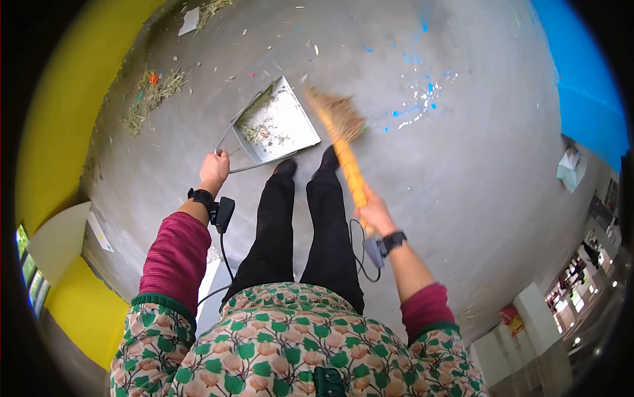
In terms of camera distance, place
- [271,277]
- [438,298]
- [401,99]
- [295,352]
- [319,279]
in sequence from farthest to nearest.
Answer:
1. [401,99]
2. [319,279]
3. [271,277]
4. [438,298]
5. [295,352]

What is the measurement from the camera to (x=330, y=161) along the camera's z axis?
0.93 metres

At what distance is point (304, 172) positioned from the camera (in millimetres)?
1016

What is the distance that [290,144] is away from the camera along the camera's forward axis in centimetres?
93.8

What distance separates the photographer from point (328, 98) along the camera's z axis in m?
0.78

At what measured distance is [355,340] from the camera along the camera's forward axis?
17.8cm

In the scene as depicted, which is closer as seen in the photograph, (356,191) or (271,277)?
(271,277)

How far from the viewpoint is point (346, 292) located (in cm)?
45.2

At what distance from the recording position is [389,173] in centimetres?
102.8

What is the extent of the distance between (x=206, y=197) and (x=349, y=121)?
61.6cm

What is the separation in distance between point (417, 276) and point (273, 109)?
861mm

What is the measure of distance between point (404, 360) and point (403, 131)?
38.33 inches

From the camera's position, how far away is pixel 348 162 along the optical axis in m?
0.58

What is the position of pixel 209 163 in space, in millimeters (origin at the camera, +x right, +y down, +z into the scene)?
(-254, -85, 389)

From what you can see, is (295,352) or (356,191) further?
(356,191)

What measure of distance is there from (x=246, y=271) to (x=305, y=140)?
0.65 m

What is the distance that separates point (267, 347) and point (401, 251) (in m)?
0.31

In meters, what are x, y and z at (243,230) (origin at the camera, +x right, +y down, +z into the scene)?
(-0.507, 0.176, 1.196)

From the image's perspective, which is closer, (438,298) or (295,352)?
(295,352)

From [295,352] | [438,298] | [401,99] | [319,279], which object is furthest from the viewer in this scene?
[401,99]

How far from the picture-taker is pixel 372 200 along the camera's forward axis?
484mm

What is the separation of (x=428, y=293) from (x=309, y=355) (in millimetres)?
252

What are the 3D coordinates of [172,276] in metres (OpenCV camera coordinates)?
(-0.189, 0.092, 0.188)
